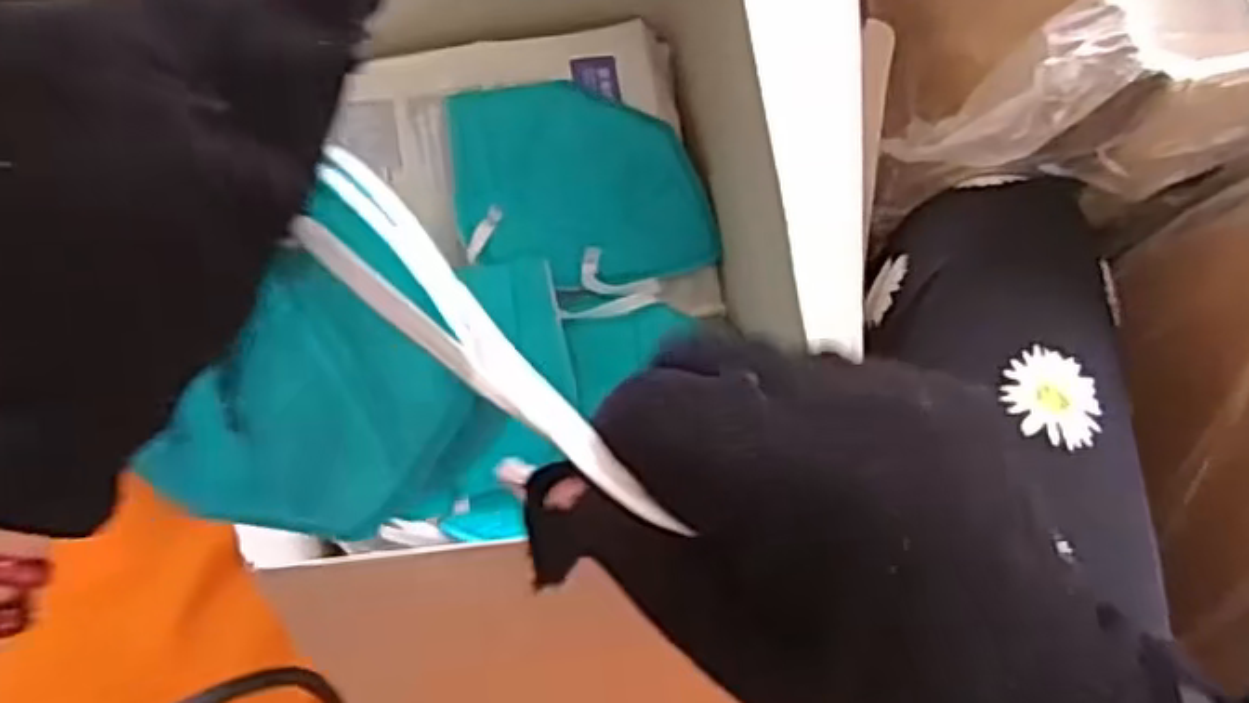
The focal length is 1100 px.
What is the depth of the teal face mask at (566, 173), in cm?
52.7
